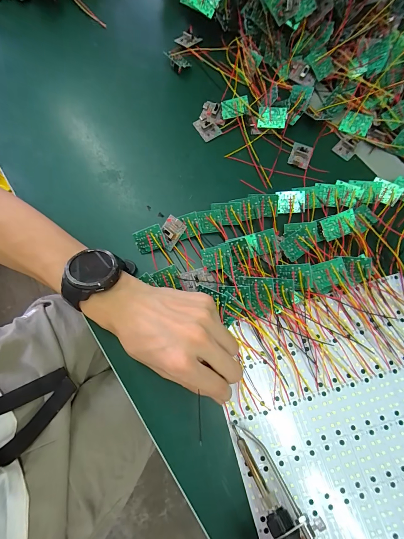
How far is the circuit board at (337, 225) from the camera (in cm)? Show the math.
Edge pixels: (321, 232), (355, 219)
Actual span ~ 4.1 cm
Span in pixels = sqrt((355 - 321)**2 + (232 - 219)**2) = 36 px
Focal length ~ 260 px
Depth = focal length * actual span / span in pixels = 260 * 4.1 / 36 = 29.6 cm
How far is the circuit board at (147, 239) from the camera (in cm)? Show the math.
Edge pixels: (135, 244), (162, 234)
Actual span ~ 3.3 cm
Span in pixels = sqrt((162 - 135)**2 + (244 - 234)**2) = 29 px
Depth = focal length * actual span / span in pixels = 260 * 3.3 / 29 = 29.6 cm
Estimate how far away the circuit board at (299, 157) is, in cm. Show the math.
Edge pixels: (304, 144), (296, 167)
Actual span ~ 3.1 cm
Span in pixels = sqrt((304 - 296)**2 + (167 - 144)**2) = 24 px
Depth = focal length * actual span / span in pixels = 260 * 3.1 / 24 = 33.6 cm
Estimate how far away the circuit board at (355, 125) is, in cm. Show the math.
Edge pixels: (341, 120), (370, 128)
Actual span ~ 4.0 cm
Span in pixels = sqrt((370 - 341)**2 + (128 - 120)**2) = 30 px
Depth = focal length * actual span / span in pixels = 260 * 4.0 / 30 = 34.7 cm
